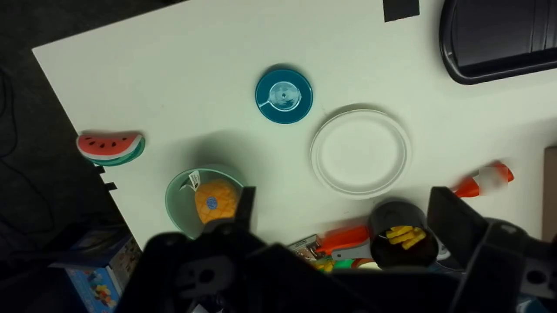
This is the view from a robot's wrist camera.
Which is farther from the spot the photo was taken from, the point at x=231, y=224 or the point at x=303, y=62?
point at x=303, y=62
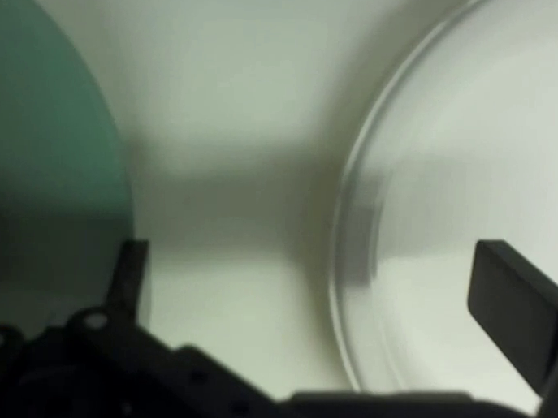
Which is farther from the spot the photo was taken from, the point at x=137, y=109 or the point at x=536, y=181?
point at x=536, y=181
